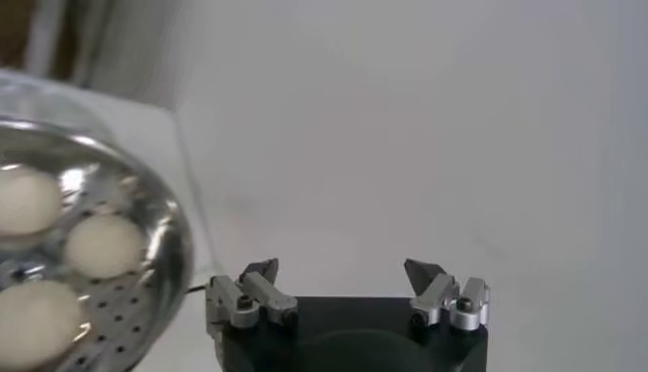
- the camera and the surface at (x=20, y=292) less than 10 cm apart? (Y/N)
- N
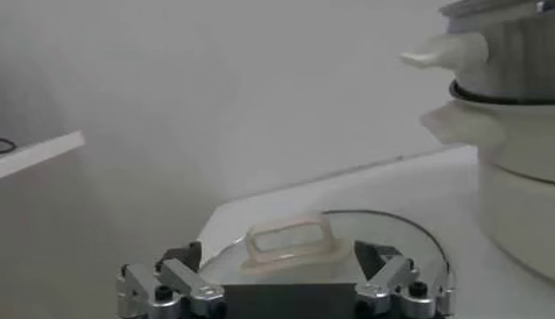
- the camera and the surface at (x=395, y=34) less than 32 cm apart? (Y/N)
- N
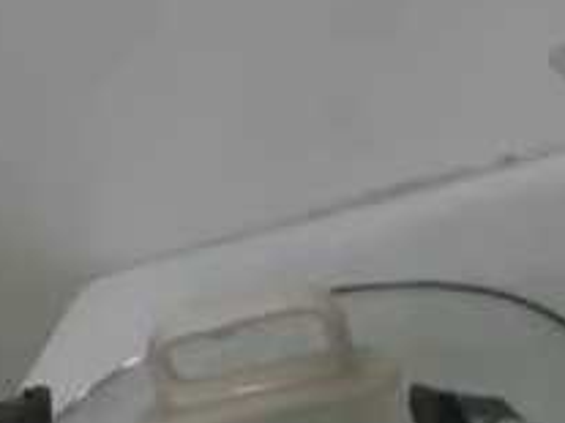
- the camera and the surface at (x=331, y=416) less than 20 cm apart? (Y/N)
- N
